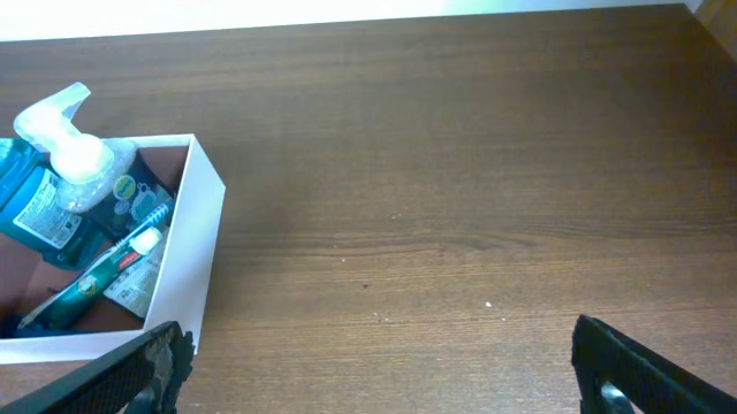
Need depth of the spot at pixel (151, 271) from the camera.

Approximately 0.354 metres.

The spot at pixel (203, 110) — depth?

0.514 metres or so.

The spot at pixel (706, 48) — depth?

The spot at pixel (706, 48) sits about 0.561 metres away.

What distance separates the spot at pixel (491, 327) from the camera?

About 0.354 metres.

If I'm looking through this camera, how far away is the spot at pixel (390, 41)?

Its depth is about 0.585 metres.

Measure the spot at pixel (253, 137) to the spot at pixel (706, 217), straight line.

The distance is about 0.538 metres.

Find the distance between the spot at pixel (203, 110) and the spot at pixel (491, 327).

It comes to 0.452 metres.

